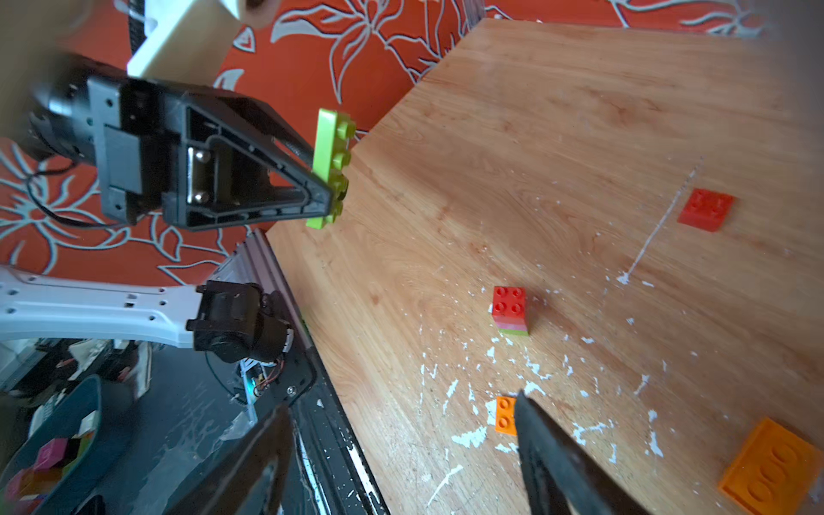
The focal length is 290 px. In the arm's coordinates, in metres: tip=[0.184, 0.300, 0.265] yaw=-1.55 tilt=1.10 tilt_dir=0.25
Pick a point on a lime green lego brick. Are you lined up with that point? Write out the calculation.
Lime green lego brick: pixel (331, 164)
Where the gripper would land, going straight down: (510, 443)
Offset right in the image ≈ -0.040 m
Offset up in the image ≈ 0.118 m
Image right, in the arm's axes = (cos(yaw), sin(yaw)) = (cos(-1.55), sin(-1.55)) = (0.021, -1.000)
Image up, in the arm's axes = (-sin(yaw), cos(yaw)) = (1.000, 0.021)
Move = offset right × image right + offset up × image up = -0.040 × (0.021, -1.000) + 0.118 × (1.000, 0.021) = (0.117, 0.042) m
New position = tip + move = (0.184, 0.300) + (0.117, 0.042) = (0.301, 0.342) m
Length of the move = √(0.117² + 0.042²) = 0.124 m
Lined up (within 0.02 m)? 0.124 ≥ 0.02, so no
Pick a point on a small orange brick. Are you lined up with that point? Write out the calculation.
Small orange brick: pixel (505, 415)
Where the gripper would land, going straight down: (510, 443)
Offset right in the image ≈ 0.000 m
Offset up in the image ≈ 0.023 m
Image right, in the arm's axes = (cos(yaw), sin(yaw)) = (cos(-1.55), sin(-1.55)) = (0.021, -1.000)
Image up, in the arm's axes = (-sin(yaw), cos(yaw)) = (1.000, 0.021)
Move = offset right × image right + offset up × image up = 0.000 × (0.021, -1.000) + 0.023 × (1.000, 0.021) = (0.023, 0.000) m
New position = tip + move = (0.184, 0.300) + (0.023, 0.000) = (0.207, 0.300) m
Length of the move = √(0.023² + 0.000²) = 0.023 m
Lined up (within 0.02 m)? 0.023 ≥ 0.02, so no
